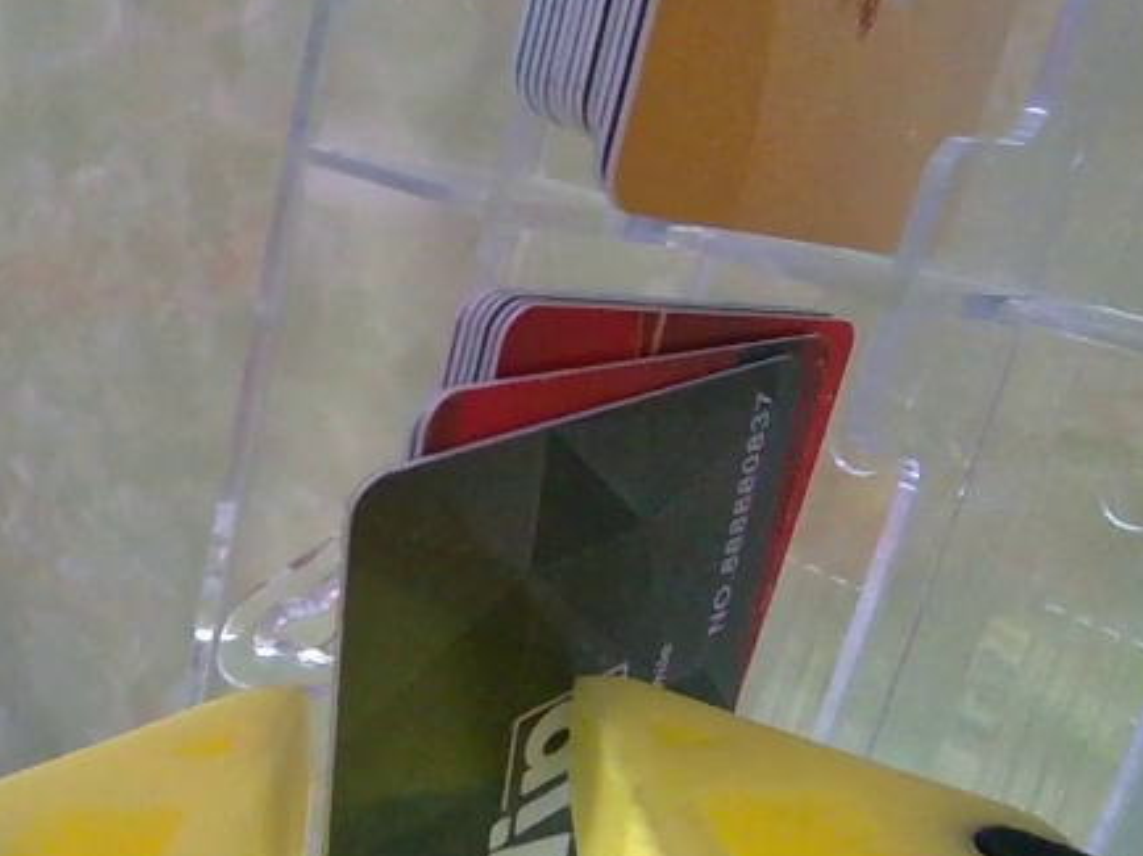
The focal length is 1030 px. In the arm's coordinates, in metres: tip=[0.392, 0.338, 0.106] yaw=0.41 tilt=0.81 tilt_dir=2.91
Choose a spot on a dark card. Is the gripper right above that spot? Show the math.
Dark card: pixel (546, 567)
Where the gripper would land: (440, 729)
Gap right in the picture ≈ 0.013 m
Gap up in the picture ≈ 0.016 m
Picture right, in the arm's axes = (cos(yaw), sin(yaw)) = (cos(0.41), sin(0.41)) = (0.917, 0.399)
Picture up, in the arm's axes = (-sin(yaw), cos(yaw)) = (-0.399, 0.917)
Move = gap right * picture right + gap up * picture up = 0.013 * (0.917, 0.399) + 0.016 * (-0.399, 0.917) = (0.006, 0.020) m
Goal = tip + move = (0.392, 0.338) + (0.006, 0.020) = (0.398, 0.358) m
Length of the move = sqrt(0.006^2 + 0.020^2) = 0.021 m
Lined up (within 0.02 m)? 0.021 >= 0.02, so no
